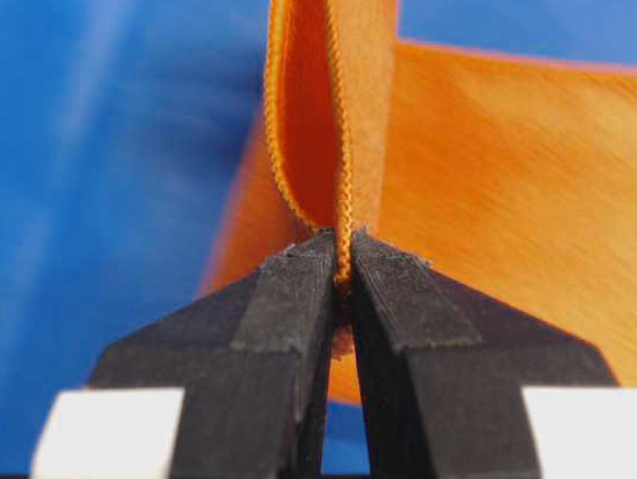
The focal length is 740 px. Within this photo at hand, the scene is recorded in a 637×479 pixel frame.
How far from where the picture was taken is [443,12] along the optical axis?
0.298 metres

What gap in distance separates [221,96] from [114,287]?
0.084 metres

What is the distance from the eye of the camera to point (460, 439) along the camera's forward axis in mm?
66

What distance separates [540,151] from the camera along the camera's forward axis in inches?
10.48

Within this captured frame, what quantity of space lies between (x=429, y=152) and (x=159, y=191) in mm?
100

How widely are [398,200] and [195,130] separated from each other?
0.082m

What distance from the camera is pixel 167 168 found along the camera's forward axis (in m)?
0.276

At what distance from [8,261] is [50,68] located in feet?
0.269

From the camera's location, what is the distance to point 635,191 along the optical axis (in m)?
0.260

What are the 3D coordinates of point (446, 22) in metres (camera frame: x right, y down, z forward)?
(0.051, -0.087, 0.296)

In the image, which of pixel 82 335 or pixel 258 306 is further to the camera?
pixel 82 335

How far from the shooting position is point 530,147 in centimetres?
26.7

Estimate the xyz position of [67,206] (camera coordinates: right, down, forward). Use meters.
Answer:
(-0.093, -0.012, 0.273)

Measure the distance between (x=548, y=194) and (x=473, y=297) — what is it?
0.173m

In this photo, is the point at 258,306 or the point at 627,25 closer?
the point at 258,306

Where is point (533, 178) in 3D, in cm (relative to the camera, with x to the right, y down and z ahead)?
(7.6, -2.2, 26.3)

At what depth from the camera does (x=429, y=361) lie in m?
0.077

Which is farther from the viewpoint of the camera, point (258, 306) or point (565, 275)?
point (565, 275)

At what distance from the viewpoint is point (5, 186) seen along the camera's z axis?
0.275 m

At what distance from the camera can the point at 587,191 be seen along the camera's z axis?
0.854ft
